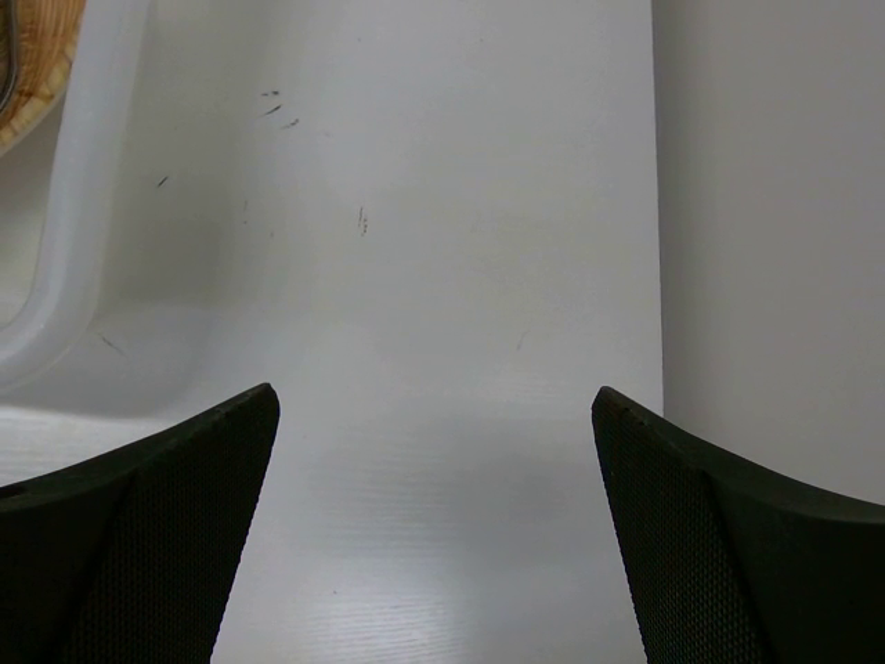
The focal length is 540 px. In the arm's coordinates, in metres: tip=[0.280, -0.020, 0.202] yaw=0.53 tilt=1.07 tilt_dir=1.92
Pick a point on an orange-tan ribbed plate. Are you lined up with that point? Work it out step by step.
Orange-tan ribbed plate: at (47, 31)
Spot straight below the gripper: (348, 410)
Gap right in the image ≈ -0.167 m
Gap up in the image ≈ 0.193 m
Image right, in the arm's axes = (cos(yaw), sin(yaw)) = (cos(0.53), sin(0.53)) = (0.863, 0.506)
Image up, in the arm's axes = (-sin(yaw), cos(yaw)) = (-0.506, 0.863)
Move = gap right × image right + gap up × image up = -0.167 × (0.863, 0.506) + 0.193 × (-0.506, 0.863) = (-0.242, 0.082) m
New position = tip + move = (0.280, -0.020) + (-0.242, 0.082) = (0.038, 0.062) m
Length of the move = √((-0.242)² + 0.082²) = 0.256 m
Lined up (within 0.02 m)? 0.256 ≥ 0.02, so no
